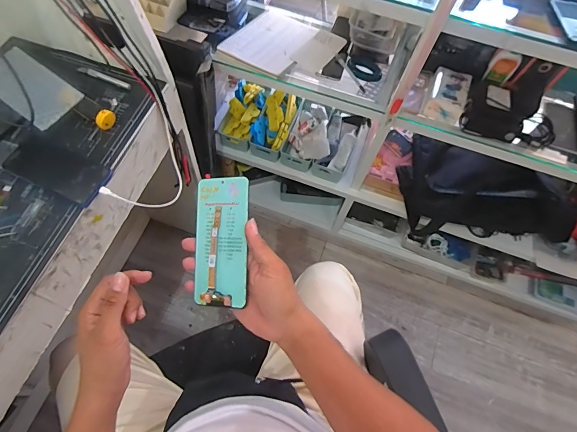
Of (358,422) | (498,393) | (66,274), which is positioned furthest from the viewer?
(498,393)

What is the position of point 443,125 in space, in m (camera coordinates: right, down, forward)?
(0.359, -0.212, 0.864)

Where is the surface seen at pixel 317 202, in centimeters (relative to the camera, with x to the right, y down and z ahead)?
(10.6, -5.2, 135.8)

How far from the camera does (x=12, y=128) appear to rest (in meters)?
0.55

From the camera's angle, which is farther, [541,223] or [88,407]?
[541,223]

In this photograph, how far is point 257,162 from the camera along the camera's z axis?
1.16 meters

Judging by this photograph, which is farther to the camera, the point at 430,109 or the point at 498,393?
the point at 498,393

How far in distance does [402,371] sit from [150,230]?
3.231 ft

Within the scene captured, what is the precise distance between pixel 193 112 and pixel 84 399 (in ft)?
2.24

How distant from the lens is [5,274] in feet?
1.49

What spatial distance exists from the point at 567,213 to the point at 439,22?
26.67 inches

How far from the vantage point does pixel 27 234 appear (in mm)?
483

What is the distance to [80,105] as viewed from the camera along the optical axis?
1.865 ft

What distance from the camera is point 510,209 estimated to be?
3.425 ft

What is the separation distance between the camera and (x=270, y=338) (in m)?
0.41

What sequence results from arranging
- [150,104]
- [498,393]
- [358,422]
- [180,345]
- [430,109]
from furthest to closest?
1. [498,393]
2. [430,109]
3. [180,345]
4. [150,104]
5. [358,422]

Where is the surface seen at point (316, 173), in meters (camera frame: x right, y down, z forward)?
(0.084, -0.130, 1.110)

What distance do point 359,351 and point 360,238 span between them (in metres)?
0.77

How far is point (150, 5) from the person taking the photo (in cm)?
90.3

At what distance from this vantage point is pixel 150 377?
0.61 meters

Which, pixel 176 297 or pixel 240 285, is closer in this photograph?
pixel 240 285

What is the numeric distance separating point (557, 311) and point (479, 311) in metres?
0.25

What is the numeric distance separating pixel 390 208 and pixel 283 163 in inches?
14.17
